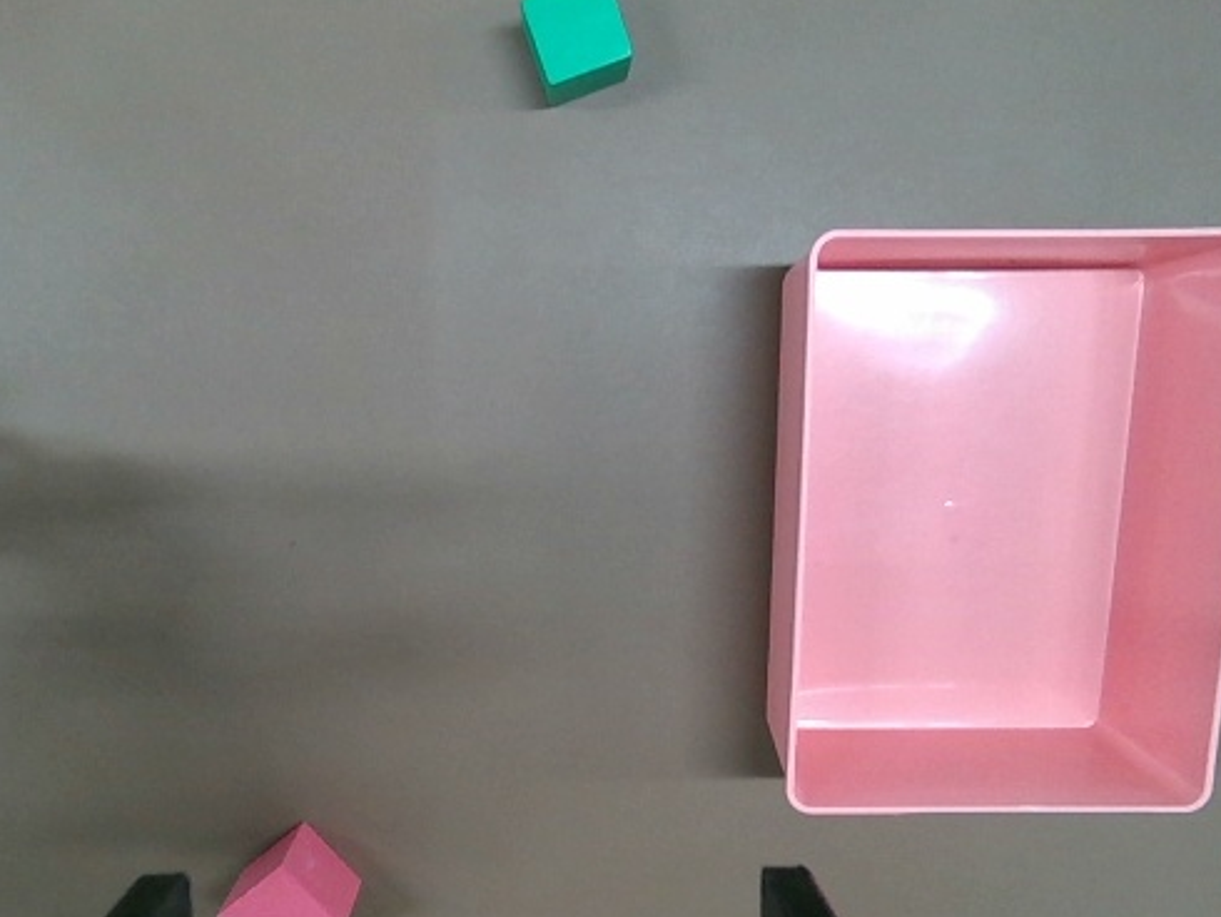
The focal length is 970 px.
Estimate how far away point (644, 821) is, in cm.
66.5
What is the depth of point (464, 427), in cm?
61.6
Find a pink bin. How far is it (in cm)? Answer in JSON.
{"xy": [1020, 414], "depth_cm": 60.7}
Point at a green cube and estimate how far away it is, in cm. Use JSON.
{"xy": [576, 31], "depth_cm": 52.6}
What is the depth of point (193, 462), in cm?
62.2
